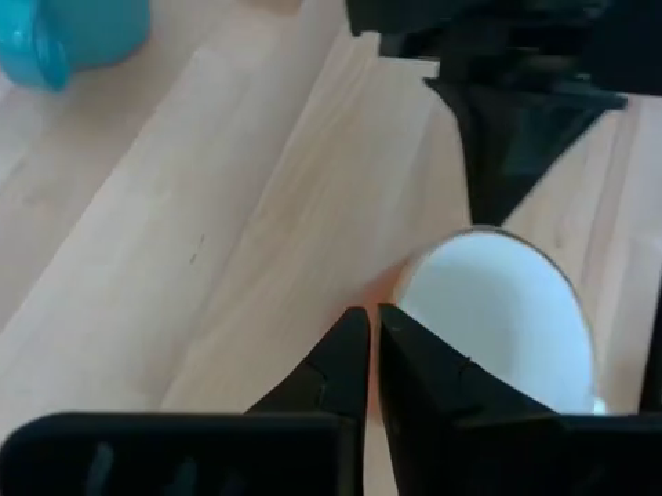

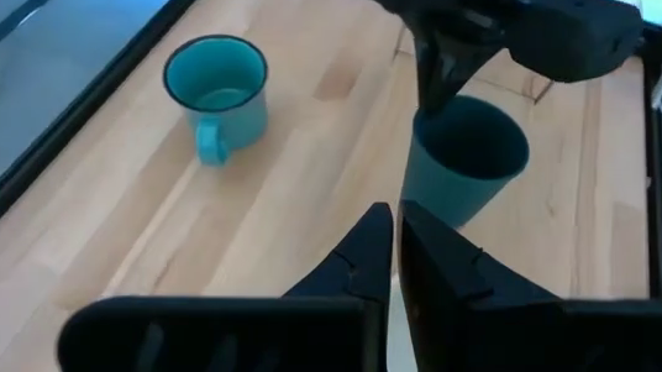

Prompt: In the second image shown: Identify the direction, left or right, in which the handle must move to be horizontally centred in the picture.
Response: right

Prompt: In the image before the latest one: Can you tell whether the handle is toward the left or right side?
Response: left

